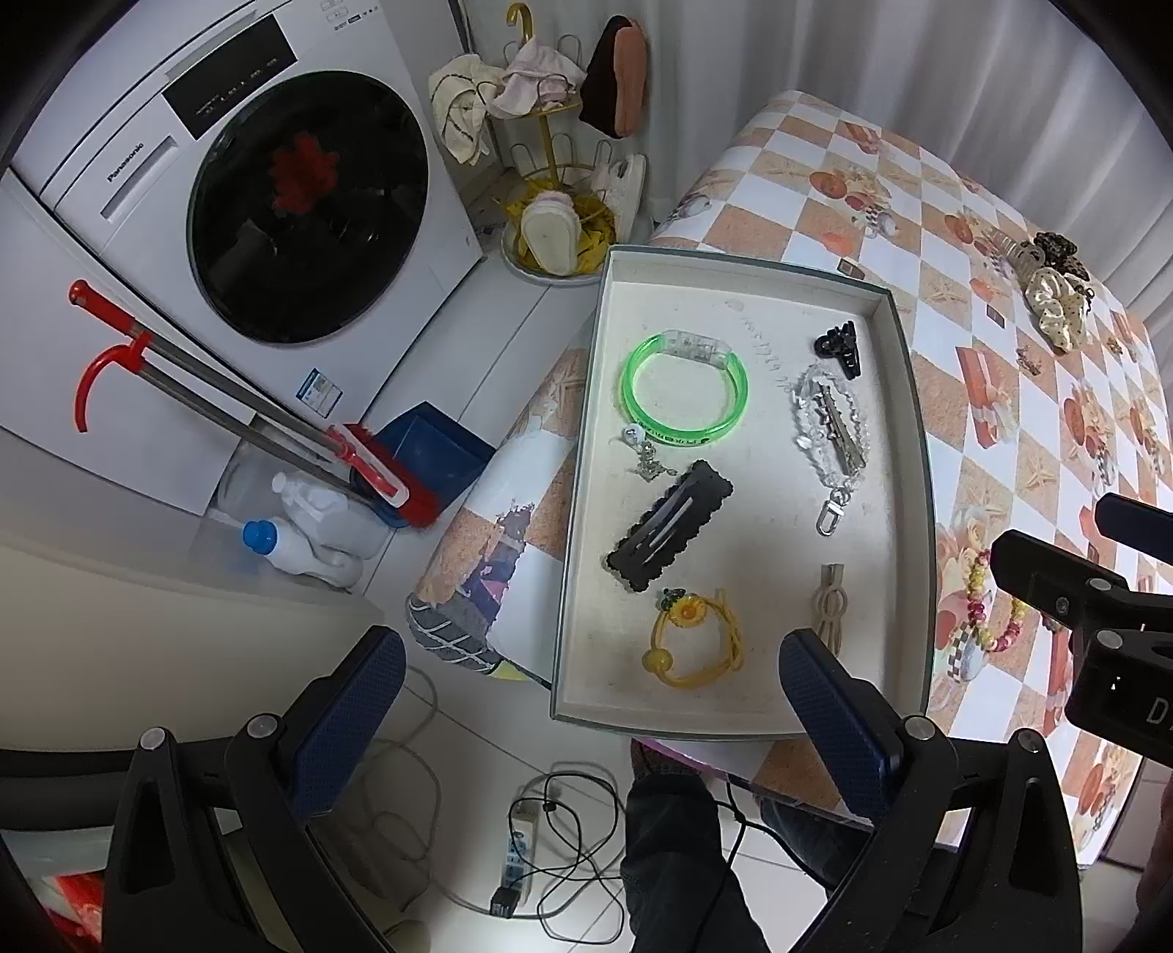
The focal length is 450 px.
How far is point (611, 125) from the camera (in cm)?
61.2
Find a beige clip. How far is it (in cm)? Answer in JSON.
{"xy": [830, 605], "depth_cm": 23.2}
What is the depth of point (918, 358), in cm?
27.4
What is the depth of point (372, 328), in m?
0.80
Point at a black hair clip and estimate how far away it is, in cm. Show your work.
Location: (671, 525)
Opposite edges: (619, 580), (718, 472)
Size in the image = √((718 - 619)² + (580 - 472)²) = 147 px
Physical size ≈ 8.3 cm
Distance = focal length · physical size / size in the image = 450 · 8.3 / 147 = 25.4 cm
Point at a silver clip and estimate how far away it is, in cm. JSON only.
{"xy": [836, 432], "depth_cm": 25.6}
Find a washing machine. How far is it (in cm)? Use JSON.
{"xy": [279, 213], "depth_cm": 46.2}
